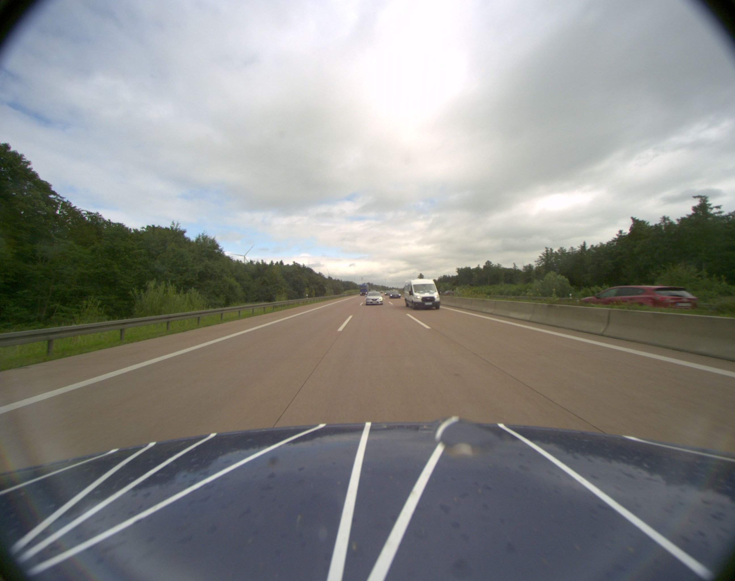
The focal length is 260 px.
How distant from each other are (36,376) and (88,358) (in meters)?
1.63

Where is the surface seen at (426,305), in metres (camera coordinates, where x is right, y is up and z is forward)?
(5.26, -1.13, 23.41)

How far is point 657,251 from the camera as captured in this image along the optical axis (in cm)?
7429

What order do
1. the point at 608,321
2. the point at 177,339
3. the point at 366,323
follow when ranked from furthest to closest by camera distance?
the point at 366,323 → the point at 177,339 → the point at 608,321

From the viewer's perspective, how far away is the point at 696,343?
549 cm

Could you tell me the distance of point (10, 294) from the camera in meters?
36.8

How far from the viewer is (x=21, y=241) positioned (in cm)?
3781

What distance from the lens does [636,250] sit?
257 feet

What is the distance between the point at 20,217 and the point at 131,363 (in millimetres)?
60695

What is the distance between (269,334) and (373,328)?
4.24 m

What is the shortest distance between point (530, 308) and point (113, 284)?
163 ft

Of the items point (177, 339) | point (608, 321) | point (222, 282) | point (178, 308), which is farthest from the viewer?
point (222, 282)

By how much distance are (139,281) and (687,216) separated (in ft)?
414

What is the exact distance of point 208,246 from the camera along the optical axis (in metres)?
46.0

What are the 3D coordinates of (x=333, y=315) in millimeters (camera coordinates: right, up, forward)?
(-2484, -1504, 17961)

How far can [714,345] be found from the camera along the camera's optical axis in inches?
207

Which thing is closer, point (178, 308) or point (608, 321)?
point (608, 321)

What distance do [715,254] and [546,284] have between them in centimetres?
3639

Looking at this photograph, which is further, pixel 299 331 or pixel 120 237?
pixel 120 237

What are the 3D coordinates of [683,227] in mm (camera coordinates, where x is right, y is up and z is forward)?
(87353, 18130, 71691)

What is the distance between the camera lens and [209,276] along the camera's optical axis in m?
46.1

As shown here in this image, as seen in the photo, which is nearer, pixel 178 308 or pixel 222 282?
pixel 178 308

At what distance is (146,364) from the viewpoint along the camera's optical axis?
6.38m
